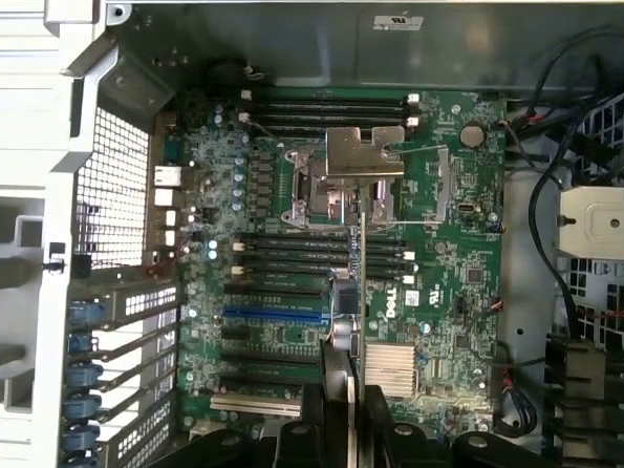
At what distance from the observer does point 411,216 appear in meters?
0.366

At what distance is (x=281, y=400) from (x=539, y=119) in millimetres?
330

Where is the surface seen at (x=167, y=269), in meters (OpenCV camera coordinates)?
(-0.130, 0.032, 0.369)

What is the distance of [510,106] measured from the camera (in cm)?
36.7

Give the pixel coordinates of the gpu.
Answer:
(360,286)

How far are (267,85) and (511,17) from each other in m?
0.208

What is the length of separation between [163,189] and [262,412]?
0.215 metres

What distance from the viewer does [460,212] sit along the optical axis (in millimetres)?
361

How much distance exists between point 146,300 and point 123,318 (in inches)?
1.32

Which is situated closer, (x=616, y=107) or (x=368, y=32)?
(x=368, y=32)

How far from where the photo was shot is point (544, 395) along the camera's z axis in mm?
308

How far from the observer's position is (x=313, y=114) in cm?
37.3

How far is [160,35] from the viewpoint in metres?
0.279

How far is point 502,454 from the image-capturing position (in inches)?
3.43

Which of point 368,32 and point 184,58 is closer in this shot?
point 368,32

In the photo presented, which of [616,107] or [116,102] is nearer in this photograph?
[116,102]

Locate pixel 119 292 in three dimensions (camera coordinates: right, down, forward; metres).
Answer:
(-0.134, 0.040, 0.283)

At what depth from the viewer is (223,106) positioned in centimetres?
38.2
